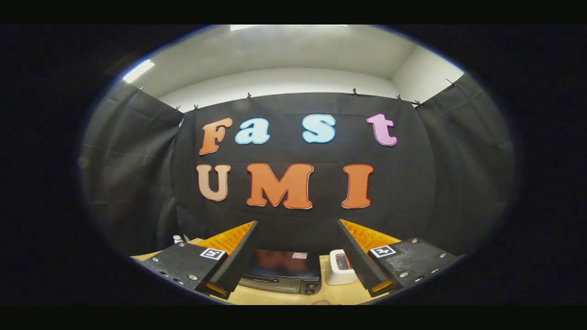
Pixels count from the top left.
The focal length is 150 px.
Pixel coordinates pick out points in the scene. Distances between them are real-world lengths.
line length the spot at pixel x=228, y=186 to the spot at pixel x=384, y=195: 95.3 centimeters
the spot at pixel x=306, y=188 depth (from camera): 81.5 centimeters
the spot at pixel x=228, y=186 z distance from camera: 88.4 centimeters
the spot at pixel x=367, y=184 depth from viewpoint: 78.0 centimeters
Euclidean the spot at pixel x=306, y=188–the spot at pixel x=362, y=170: 33.8 centimeters
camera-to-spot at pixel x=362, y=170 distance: 79.3 centimeters
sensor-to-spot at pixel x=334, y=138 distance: 84.0 centimeters
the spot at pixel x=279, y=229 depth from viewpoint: 80.5 centimeters
